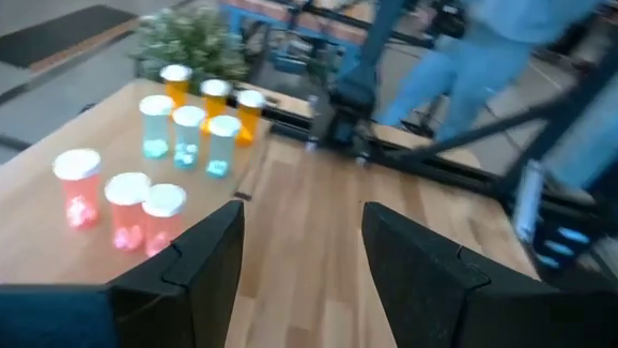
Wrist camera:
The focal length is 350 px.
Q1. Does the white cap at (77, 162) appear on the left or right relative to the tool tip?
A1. Left.

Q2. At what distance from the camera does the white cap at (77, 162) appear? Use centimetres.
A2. ~24.9 centimeters.

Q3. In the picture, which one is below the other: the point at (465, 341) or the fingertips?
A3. The point at (465, 341).

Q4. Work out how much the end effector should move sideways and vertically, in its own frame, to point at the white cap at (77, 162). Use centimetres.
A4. Left: 15.6 centimeters; down: 3.2 centimeters.

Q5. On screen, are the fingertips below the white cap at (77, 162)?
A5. Yes.

